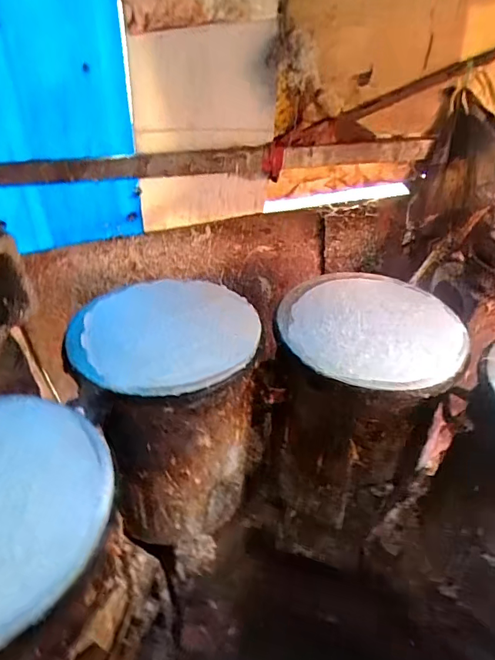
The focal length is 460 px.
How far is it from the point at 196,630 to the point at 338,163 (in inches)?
51.60

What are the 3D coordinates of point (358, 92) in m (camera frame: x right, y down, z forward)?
(0.296, -0.630, 1.233)

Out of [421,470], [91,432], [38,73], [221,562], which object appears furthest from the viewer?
[421,470]

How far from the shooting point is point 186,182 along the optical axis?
1.153 meters

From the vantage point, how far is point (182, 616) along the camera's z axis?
49.31 inches

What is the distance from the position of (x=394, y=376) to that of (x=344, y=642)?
0.813 m

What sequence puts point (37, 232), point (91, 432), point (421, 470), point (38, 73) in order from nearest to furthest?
point (91, 432)
point (38, 73)
point (37, 232)
point (421, 470)

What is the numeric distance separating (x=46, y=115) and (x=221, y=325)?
0.646 m

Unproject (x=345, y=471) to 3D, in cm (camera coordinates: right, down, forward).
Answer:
(22.1, 31.7, 104.2)

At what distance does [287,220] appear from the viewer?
1343 millimetres

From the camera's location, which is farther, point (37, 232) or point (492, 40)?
point (492, 40)

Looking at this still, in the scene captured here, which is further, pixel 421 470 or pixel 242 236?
pixel 421 470

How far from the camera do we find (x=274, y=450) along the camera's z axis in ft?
3.676

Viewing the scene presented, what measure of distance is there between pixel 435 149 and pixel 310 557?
121.9 cm

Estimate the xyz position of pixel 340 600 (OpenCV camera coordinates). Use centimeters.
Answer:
(25.1, 73.3, 125.9)

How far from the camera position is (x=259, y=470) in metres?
1.343

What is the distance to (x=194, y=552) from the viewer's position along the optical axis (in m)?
1.106

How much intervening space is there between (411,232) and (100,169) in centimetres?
90.0

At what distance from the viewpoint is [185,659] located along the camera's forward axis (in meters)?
1.184

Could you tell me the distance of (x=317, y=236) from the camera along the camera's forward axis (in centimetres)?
138.2

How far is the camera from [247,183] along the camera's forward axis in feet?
3.969

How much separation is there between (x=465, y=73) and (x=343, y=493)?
119.7 centimetres

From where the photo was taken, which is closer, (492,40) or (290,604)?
(290,604)
